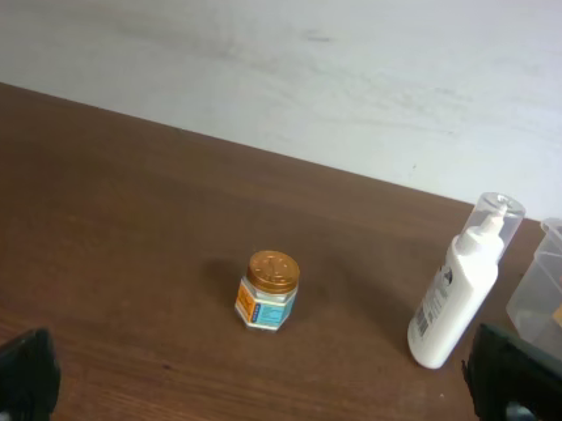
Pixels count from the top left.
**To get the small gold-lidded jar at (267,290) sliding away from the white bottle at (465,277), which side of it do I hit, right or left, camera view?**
right

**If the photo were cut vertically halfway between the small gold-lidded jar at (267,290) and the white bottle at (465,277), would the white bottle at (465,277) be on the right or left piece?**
right

